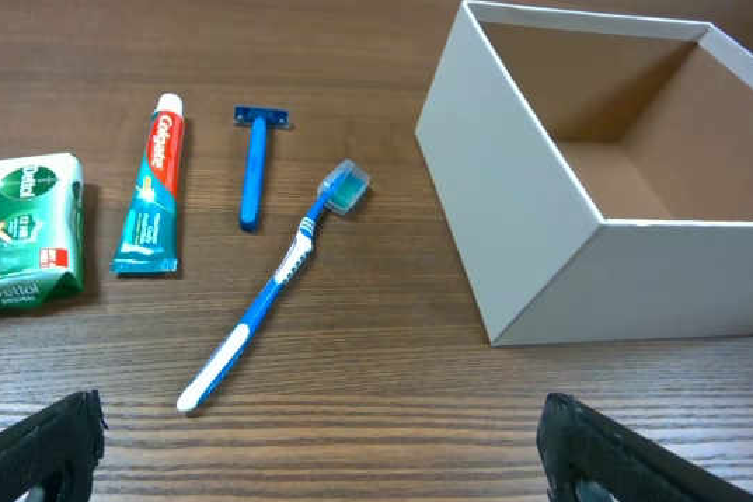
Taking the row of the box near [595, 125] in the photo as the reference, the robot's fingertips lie below it.
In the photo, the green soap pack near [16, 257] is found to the left of the gripper.
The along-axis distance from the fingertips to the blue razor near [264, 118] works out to 264 mm.
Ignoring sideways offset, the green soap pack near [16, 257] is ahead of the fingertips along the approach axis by 121 mm.
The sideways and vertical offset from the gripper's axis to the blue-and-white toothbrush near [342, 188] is 12 mm right and 22 mm down.
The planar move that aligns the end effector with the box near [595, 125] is 221 mm right and 3 mm up.
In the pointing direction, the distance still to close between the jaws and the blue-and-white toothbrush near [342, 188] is 217 mm.
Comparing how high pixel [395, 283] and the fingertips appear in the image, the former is higher.
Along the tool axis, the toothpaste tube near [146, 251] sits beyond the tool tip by 151 mm.
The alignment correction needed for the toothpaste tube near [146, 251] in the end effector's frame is 97 mm left and 36 mm down.
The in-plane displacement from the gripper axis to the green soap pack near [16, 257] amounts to 147 mm left and 24 mm down.
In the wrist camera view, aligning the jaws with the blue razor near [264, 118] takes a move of 43 mm left and 15 mm up.
